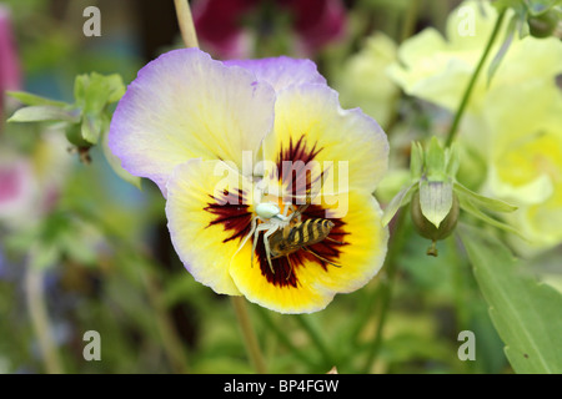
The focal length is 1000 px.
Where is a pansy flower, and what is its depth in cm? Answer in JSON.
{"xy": [259, 176], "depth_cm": 16.5}
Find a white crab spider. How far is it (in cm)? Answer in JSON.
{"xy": [267, 225], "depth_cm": 15.9}
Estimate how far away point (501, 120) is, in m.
0.213
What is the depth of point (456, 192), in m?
0.163
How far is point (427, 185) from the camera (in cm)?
16.1
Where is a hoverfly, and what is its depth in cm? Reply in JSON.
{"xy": [300, 237], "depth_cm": 15.4}
